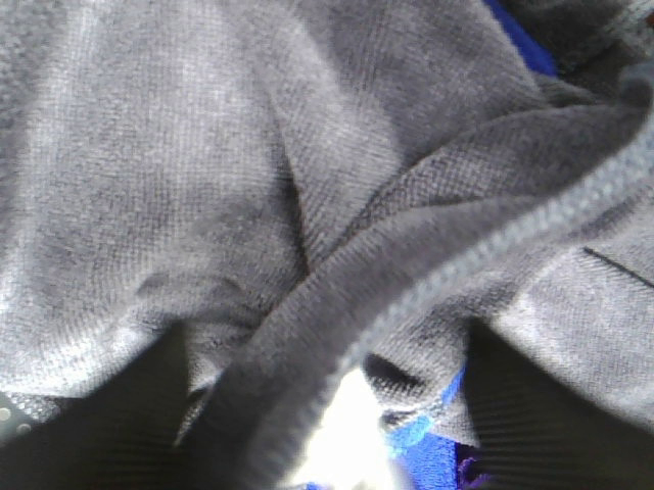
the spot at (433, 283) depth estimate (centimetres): 8
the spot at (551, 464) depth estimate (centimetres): 8
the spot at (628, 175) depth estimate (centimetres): 9
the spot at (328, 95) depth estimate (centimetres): 12
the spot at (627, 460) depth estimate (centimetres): 6
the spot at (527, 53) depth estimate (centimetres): 13
